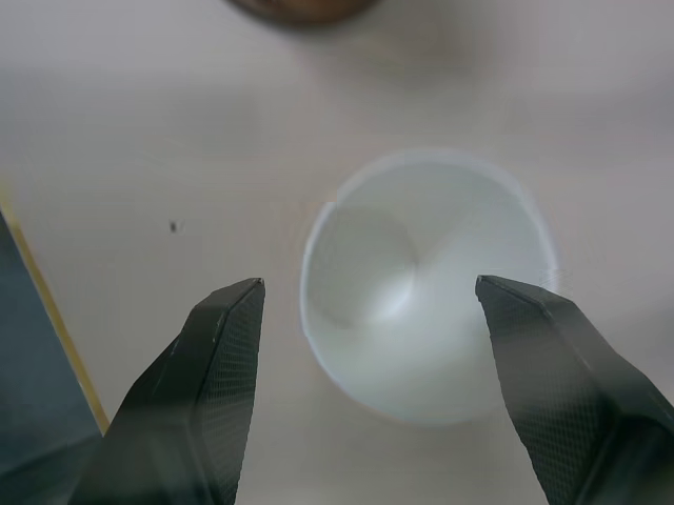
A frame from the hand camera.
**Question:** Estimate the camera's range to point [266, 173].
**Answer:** 185 mm.

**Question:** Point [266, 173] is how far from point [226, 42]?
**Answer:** 58 mm.

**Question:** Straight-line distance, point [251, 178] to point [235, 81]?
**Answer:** 42 mm.

